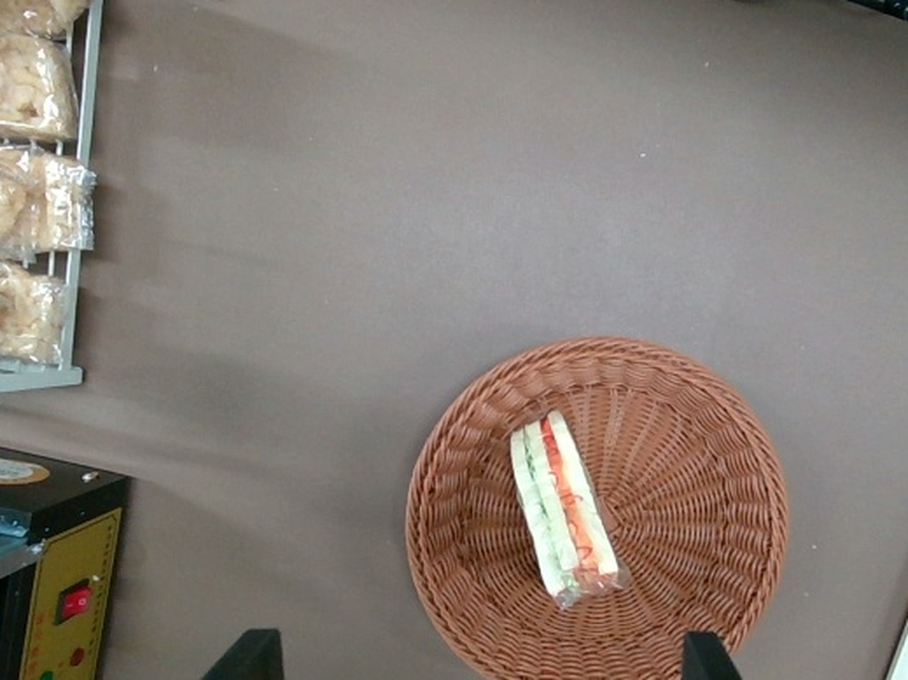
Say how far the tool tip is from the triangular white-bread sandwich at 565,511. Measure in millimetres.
311 millimetres.
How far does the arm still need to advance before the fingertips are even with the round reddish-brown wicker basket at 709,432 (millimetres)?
382 millimetres.
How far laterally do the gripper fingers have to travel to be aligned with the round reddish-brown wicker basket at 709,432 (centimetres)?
15.1 centimetres to the right.
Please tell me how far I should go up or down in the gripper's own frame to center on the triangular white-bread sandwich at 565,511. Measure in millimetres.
60 millimetres down.
